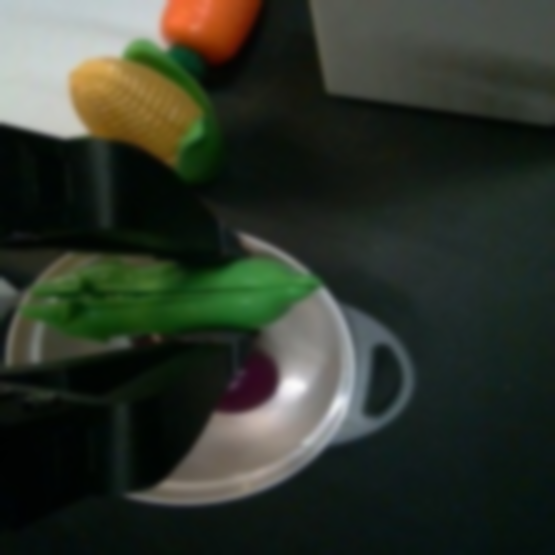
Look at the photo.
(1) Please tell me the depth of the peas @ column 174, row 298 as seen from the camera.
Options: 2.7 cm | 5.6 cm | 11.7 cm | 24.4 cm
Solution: 11.7 cm
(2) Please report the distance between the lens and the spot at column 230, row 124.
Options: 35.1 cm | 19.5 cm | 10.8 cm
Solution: 19.5 cm
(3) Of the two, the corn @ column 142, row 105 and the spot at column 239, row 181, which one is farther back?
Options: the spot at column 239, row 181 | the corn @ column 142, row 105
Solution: the spot at column 239, row 181
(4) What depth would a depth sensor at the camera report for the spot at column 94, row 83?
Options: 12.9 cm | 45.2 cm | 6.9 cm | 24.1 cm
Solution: 12.9 cm
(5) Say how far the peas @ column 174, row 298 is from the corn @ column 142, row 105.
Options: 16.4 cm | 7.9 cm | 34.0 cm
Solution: 7.9 cm
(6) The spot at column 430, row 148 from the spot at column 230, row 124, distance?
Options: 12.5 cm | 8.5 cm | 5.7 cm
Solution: 8.5 cm
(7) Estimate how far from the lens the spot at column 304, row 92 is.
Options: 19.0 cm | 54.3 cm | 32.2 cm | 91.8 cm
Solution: 19.0 cm
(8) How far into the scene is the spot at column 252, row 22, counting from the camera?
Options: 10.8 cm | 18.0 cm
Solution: 18.0 cm
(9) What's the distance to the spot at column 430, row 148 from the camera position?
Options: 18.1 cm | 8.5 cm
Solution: 18.1 cm
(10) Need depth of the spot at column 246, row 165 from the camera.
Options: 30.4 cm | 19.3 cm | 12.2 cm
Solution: 19.3 cm
